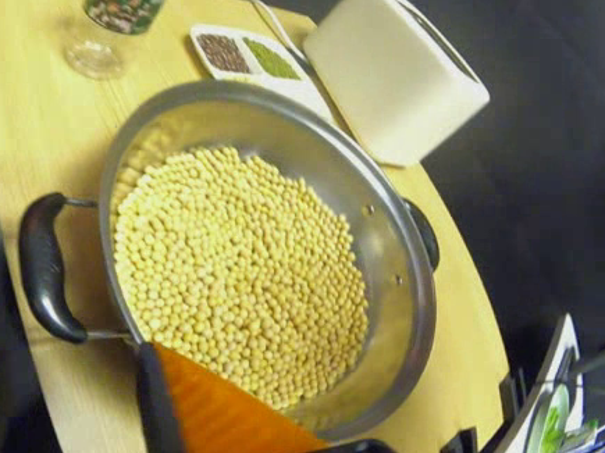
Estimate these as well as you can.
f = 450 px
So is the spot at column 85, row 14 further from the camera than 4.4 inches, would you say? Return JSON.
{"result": true}

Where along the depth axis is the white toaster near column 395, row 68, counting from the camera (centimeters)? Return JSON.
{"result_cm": 46.3}

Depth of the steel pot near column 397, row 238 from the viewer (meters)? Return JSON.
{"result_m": 0.363}

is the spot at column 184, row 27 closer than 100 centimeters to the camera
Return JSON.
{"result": true}

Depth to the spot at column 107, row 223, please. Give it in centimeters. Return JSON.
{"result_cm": 18.3}

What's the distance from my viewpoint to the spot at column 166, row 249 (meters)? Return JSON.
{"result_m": 0.261}

